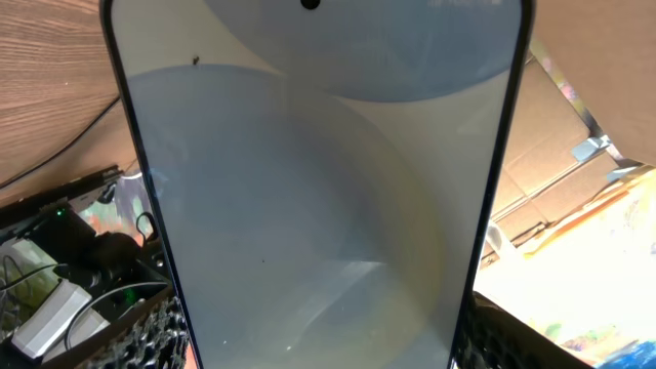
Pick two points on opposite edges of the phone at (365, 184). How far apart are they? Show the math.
True span: about 7.5 cm
Opposite edges: (146, 184), (496, 184)
Span in pixels = 496 - 146 = 350 px
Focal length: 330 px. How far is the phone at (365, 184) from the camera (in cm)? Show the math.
Depth = focal length * true span / span in pixels = 330 * 7.5 / 350 = 7.1 cm
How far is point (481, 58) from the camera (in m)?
0.06
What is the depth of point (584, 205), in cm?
89.3
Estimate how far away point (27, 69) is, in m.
0.28
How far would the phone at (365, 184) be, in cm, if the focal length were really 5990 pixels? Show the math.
Depth = focal length * true span / span in pixels = 5990 * 7.5 / 350 = 128.4 cm
